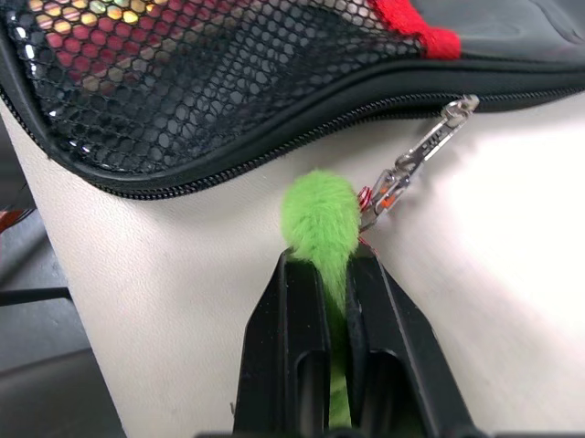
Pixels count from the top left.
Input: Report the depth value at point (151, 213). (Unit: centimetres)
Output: 11.5 cm
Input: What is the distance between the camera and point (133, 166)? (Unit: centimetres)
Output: 9.7 cm
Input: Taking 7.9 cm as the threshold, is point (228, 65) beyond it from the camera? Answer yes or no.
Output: yes
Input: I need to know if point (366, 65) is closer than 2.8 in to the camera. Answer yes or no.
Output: no
